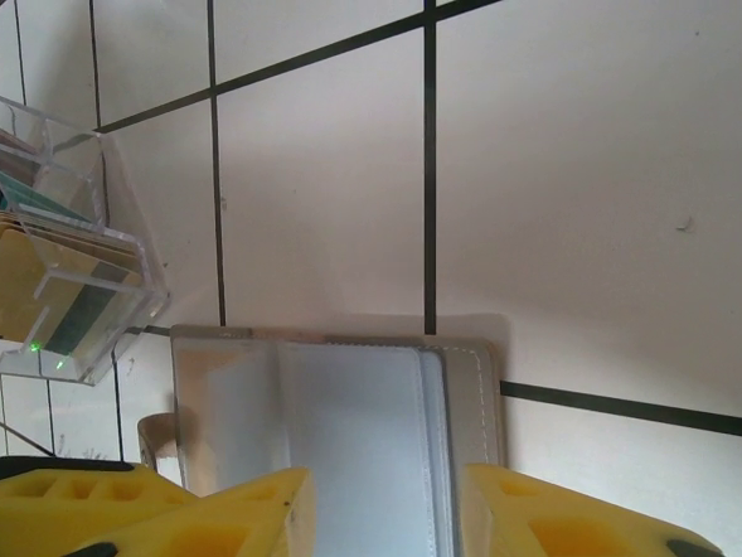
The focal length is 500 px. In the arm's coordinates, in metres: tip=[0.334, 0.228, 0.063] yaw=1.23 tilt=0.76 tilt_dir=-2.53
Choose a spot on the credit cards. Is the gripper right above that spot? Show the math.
Credit cards: pixel (30, 271)
Going straight down, the gripper lands at: (496, 431)
Error right in the picture ~ -0.193 m
Error up in the picture ~ 0.047 m
Picture right, in the arm's axes = (cos(yaw), sin(yaw)) = (cos(1.23), sin(1.23)) = (0.334, 0.942)
Picture up, in the arm's axes = (-sin(yaw), cos(yaw)) = (-0.942, 0.334)
Move = error right * picture right + error up * picture up = -0.193 * (0.334, 0.942) + 0.047 * (-0.942, 0.334) = (-0.109, -0.166) m
Goal = tip + move = (0.334, 0.228) + (-0.109, -0.166) = (0.225, 0.062) m
Distance to move = sqrt((-0.109)**2 + (-0.166)**2) = 0.199 m
Lined up (within 0.02 m)? 0.199 >= 0.02, so no
